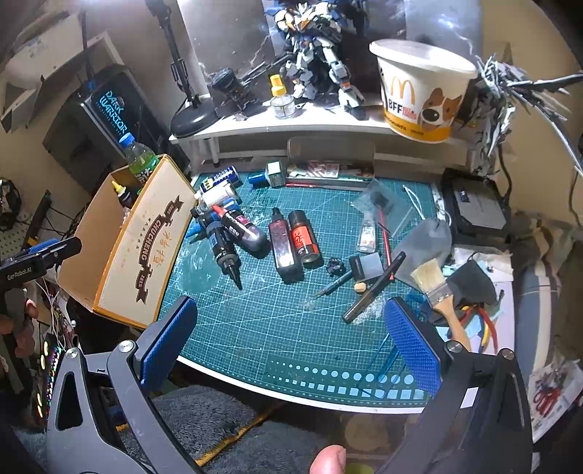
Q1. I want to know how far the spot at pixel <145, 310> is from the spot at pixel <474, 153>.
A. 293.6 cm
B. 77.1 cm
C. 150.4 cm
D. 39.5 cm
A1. B

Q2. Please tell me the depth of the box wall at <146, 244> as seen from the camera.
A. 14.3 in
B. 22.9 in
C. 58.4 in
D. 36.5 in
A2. A

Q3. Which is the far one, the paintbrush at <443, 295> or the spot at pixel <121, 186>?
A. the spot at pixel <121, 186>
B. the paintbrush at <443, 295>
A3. A

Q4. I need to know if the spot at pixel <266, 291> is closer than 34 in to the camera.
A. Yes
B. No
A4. A

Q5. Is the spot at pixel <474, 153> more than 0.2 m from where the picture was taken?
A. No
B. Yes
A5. B

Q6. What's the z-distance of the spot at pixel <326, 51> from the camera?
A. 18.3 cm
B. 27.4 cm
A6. B

